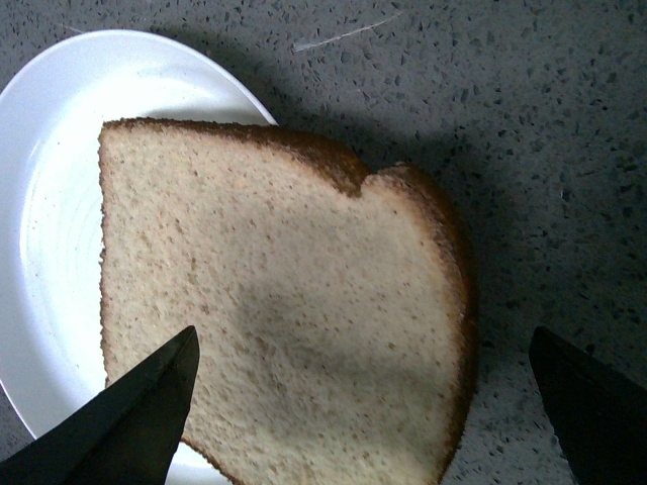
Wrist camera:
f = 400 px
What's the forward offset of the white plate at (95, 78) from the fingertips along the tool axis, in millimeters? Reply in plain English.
The forward offset of the white plate at (95, 78) from the gripper's fingertips along the tool axis is 81 millimeters.
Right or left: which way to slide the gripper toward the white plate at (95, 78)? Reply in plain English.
For alignment with the white plate at (95, 78), the direction of travel is left.
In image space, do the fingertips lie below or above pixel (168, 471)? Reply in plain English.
The fingertips appear above pixel (168, 471) in the image.
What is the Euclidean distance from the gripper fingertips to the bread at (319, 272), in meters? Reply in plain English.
Measured at the fingertips, my distance to the bread at (319, 272) is 0.019 meters.
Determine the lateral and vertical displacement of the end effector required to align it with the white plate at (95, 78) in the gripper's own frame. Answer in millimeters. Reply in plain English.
The alignment correction needed for the white plate at (95, 78) in the gripper's own frame is 92 millimeters left and 50 millimeters up.
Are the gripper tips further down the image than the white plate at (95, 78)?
Yes.
